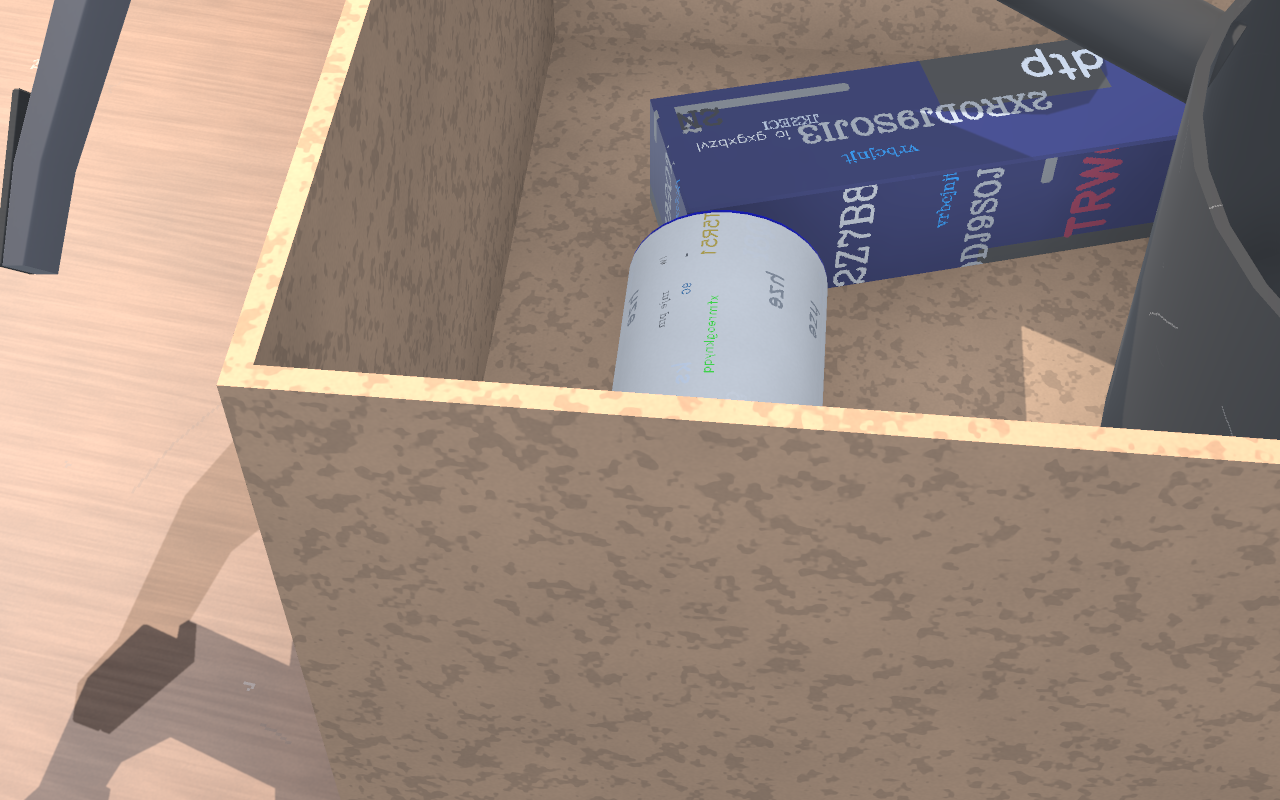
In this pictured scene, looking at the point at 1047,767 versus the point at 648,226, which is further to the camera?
the point at 648,226

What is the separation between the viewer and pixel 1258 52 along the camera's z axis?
421mm

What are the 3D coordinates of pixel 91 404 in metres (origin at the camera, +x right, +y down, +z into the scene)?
(-0.151, 0.001, 0.475)

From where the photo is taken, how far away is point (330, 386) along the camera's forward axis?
10.08 inches

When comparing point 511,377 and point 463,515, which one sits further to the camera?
point 511,377

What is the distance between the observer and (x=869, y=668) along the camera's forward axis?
0.980 feet

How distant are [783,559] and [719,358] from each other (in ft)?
0.46

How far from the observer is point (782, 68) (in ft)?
1.84

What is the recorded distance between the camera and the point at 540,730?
12.89 inches

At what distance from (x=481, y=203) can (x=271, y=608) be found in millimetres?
117

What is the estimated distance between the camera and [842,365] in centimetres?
47.9

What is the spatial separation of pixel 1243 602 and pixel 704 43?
34.0 centimetres

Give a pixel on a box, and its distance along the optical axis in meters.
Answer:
(927, 158), 0.474 meters

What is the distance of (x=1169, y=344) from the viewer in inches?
15.13

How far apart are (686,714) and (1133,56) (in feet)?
0.63

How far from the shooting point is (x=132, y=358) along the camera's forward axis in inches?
19.13

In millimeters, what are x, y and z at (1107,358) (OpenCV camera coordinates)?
(130, -12, 480)

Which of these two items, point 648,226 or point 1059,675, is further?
point 648,226
